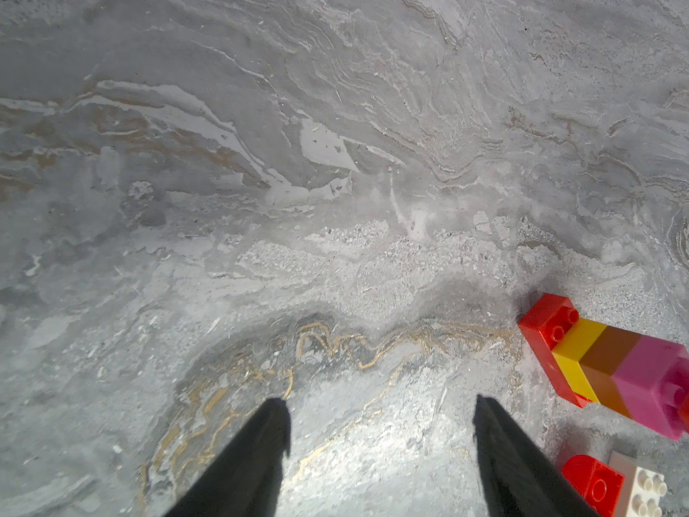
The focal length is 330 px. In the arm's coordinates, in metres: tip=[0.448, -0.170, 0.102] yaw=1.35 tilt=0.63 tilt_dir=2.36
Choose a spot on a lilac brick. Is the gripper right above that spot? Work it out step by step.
Lilac brick: pixel (656, 377)
Going straight down, the gripper lands at: (323, 341)
Gap right in the picture ~ 0.148 m
Gap up in the picture ~ -0.013 m
Picture right, in the arm's axes = (cos(yaw), sin(yaw)) = (cos(1.35), sin(1.35)) = (0.219, 0.976)
Picture up, in the arm's axes = (-sin(yaw), cos(yaw)) = (-0.976, 0.219)
Move = gap right * picture right + gap up * picture up = 0.148 * (0.219, 0.976) + (-0.013) * (-0.976, 0.219) = (0.045, 0.142) m
New position = tip + move = (0.448, -0.170) + (0.045, 0.142) = (0.493, -0.028) m
Length of the move = sqrt(0.045**2 + 0.142**2) = 0.149 m
Lined up (within 0.02 m)? 0.149 >= 0.02, so no
